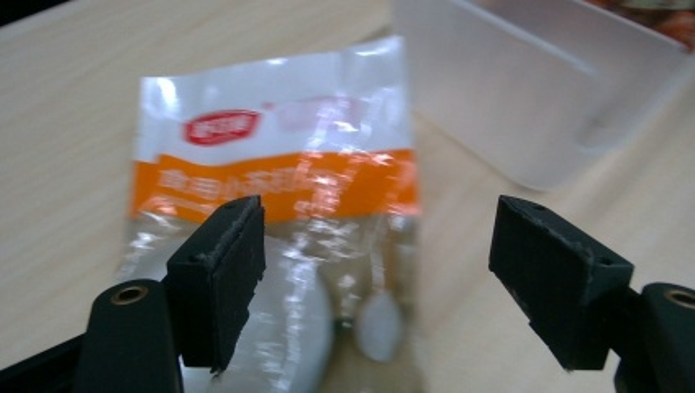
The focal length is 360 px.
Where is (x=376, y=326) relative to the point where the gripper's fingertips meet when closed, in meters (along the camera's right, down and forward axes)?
(0.003, 0.048, 0.038)

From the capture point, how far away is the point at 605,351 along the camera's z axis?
70 mm

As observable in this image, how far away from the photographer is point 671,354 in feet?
0.17

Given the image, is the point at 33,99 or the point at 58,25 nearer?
the point at 33,99

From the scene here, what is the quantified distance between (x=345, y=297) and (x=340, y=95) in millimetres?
112

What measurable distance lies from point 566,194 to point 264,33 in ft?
0.83

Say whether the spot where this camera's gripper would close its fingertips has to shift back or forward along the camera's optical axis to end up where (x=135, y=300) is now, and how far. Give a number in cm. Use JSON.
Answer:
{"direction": "back", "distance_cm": 5.0}

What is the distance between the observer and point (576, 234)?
7.5cm

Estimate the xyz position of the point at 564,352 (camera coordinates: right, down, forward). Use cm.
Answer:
(4.4, 3.2, 7.2)

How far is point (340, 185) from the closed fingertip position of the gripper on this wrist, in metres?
0.07

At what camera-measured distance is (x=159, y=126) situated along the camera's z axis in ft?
0.67

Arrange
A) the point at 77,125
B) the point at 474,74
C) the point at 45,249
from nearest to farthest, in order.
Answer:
the point at 474,74 → the point at 45,249 → the point at 77,125

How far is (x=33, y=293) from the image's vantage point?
0.621 ft

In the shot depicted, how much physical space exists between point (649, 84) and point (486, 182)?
0.339 ft

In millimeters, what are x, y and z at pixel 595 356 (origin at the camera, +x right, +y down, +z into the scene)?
(50, 32, 71)

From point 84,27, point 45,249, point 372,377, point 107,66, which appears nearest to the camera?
point 372,377

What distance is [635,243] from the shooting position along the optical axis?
192 mm

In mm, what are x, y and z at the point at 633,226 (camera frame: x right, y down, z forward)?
(160, 17, 197)

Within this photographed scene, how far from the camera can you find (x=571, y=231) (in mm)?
76

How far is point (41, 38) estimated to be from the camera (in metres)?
0.30

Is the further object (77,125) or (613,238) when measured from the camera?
(77,125)

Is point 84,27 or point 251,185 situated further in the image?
point 84,27

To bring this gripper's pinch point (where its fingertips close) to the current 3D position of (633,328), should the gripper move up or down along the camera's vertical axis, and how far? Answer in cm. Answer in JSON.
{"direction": "down", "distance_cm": 1.6}

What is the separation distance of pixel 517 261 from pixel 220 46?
28.4cm

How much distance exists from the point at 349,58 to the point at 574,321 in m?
0.18

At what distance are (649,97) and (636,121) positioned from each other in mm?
24

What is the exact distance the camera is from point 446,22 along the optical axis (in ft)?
0.54
